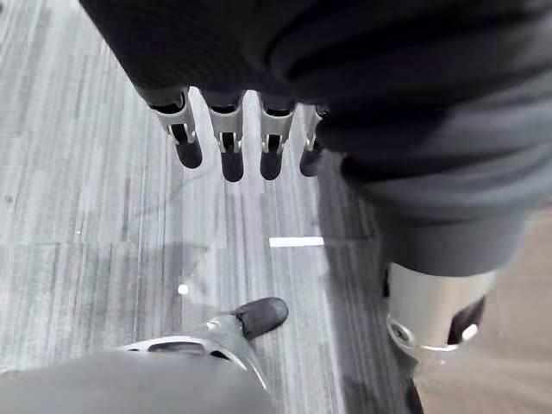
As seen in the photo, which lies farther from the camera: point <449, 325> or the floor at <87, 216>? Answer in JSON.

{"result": "floor at <87, 216>"}

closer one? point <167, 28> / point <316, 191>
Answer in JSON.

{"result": "point <167, 28>"}

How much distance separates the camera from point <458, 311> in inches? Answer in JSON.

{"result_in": 2.5}

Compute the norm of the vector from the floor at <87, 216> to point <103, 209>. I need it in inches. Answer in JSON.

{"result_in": 1.3}

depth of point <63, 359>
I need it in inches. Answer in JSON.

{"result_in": 18.4}

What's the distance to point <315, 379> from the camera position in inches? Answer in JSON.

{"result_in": 20.6}

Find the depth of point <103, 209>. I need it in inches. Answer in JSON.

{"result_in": 22.1}

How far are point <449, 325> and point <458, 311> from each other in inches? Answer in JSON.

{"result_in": 0.2}

